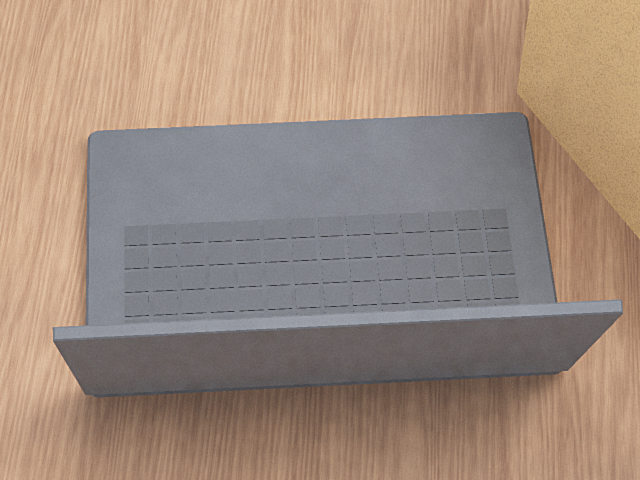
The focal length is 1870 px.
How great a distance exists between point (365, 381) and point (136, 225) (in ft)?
0.643

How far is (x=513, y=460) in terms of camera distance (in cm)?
119.6

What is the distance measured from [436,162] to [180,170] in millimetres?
180

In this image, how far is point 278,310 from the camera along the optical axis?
1245 millimetres

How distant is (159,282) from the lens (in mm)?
1256

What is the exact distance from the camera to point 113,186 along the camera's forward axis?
130.2 cm

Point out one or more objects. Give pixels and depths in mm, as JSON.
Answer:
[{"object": "laptop", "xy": [319, 254], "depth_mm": 1271}]

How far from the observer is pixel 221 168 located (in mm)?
1312

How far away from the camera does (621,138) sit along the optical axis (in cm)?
125.5

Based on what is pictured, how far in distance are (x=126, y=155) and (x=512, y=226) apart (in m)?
0.275

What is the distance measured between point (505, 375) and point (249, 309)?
0.573ft

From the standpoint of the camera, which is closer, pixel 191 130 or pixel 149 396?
pixel 149 396

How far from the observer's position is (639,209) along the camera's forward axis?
50.25 inches

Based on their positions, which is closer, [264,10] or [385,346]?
[385,346]

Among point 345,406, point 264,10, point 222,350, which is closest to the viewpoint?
point 222,350

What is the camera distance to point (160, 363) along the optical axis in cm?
111.2

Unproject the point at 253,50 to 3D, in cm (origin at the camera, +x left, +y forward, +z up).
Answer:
(4.9, 138.9, 14.1)

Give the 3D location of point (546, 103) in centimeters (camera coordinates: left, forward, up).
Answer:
(-16.1, 133.3, 9.7)
